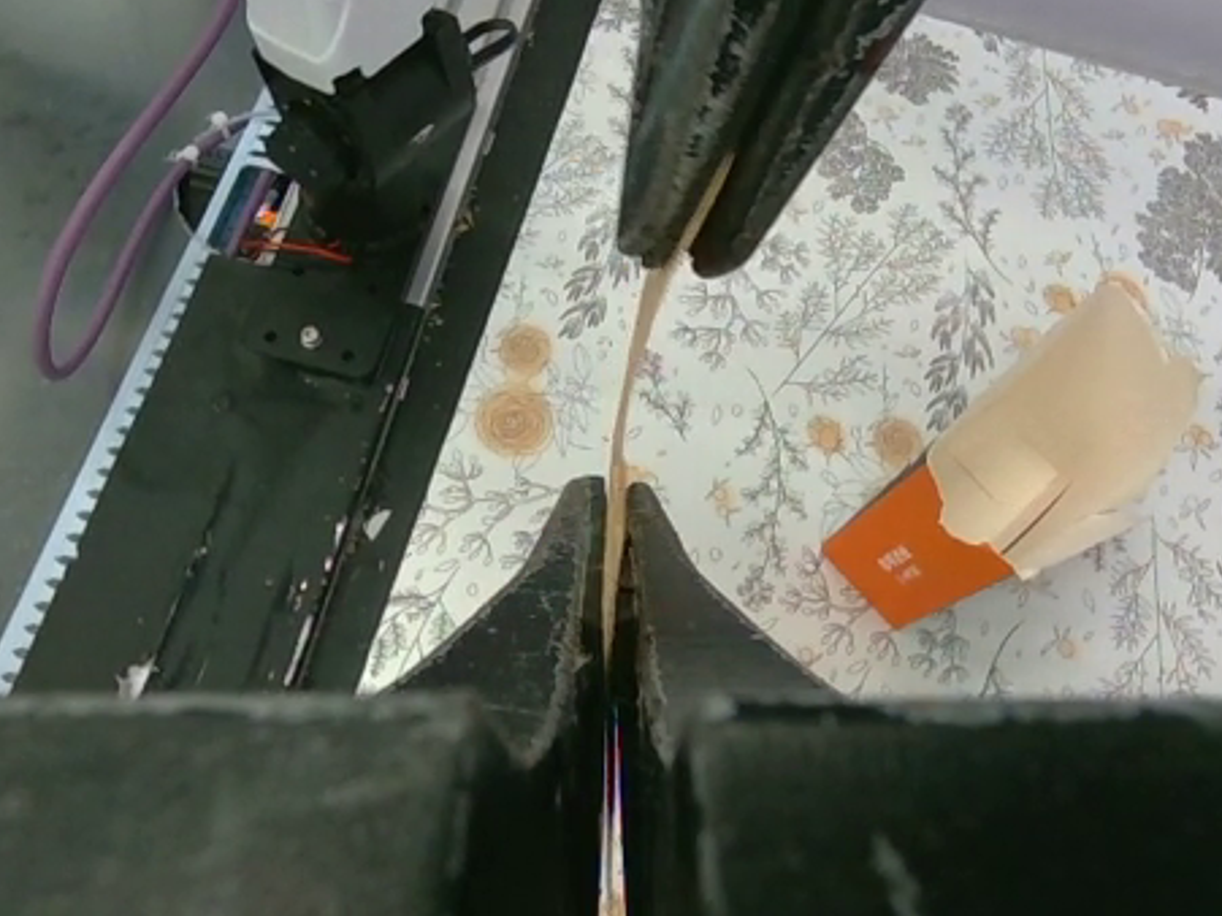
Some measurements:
> From this photo, how wide is the orange box located at x=1028, y=481 in centimetres? Answer in JSON.
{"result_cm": 7.5}
> What's the real length of the orange box located at x=1028, y=481, longest dimension in centimetres? Answer in JSON.
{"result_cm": 17.3}
